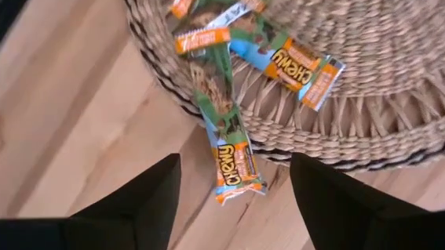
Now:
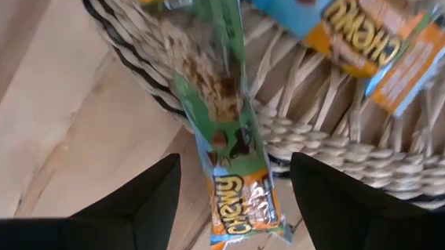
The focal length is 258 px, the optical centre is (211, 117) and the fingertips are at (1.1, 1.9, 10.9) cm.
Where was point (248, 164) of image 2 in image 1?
[236, 138]
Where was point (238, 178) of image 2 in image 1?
[231, 146]
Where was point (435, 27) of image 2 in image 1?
[330, 65]
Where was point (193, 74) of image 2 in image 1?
[206, 89]
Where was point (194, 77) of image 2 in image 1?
[207, 91]
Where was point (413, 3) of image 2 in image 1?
[316, 53]
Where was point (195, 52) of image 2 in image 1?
[207, 78]
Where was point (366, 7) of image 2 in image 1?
[292, 55]
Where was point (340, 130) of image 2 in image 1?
[289, 123]
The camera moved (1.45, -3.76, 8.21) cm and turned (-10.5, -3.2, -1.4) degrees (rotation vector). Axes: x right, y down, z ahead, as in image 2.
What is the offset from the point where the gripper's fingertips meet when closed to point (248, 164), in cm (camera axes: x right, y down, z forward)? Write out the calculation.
In image 1: (236, 138)
Lens distortion: small
Without the rotation = (236, 138) rotated by (10.5, 3.2, 1.4) degrees = (251, 91)
Disparity in y = 91 − 164 = -73 px
Pixels from centre = 91 − 117 = -26 px
Depth = (focal length × move down − pixels from centre × move ahead) ÷ disparity = (258 × (-3.76) − (-26) × 8.21) ÷ (-73) = (-970.08 − (-213.46)) ÷ (-73) = -756.62 ÷ (-73) = 10.4 cm
Right of the camera = (x − centre x) × depth ÷ focal length = (248 − 211) × 10.4 ÷ 258 = 1.5 cm
Down from the camera = (y − centre y) × depth ÷ focal length = (164 − 117) × 10.4 ÷ 258 = 1.9 cm
Offset = (right, down, depth) − fingertips = (1.5, 1.9, 10.4) − (1.1, 1.9, 10.9) = (0.4, 0.0, -0.5) cm
Would closing now pinch that exact spot? yes
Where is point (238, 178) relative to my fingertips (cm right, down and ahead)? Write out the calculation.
In image 1: (231, 146)
Lens distortion: small
Without the rotation = (231, 146) rotated by (10.5, 3.2, 1.4) degrees = (245, 99)
Disparity in y = 99 − 178 = -79 px
Pixels from centre = 99 − 117 = -18 px
Depth = (focal length × move down − pixels from centre × move ahead) ÷ disparity = (258 × (-3.76) − (-18) × 8.21) ÷ (-79) = (-970.08 − (-147.78)) ÷ (-79) = -822.3 ÷ (-79) = 10.4 cm
Right of the camera = (x − centre x) × depth ÷ focal length = (238 − 211) × 10.4 ÷ 258 = 1.1 cm
Down from the camera = (y − centre y) × depth ÷ focal length = (178 − 117) × 10.4 ÷ 258 = 2.5 cm
Offset = (right, down, depth) − fingertips = (1.1, 2.5, 10.4) − (1.1, 1.9, 10.9) = (0.0, 0.6, -0.5) cm
Would closing now pinch that exact spot? yes
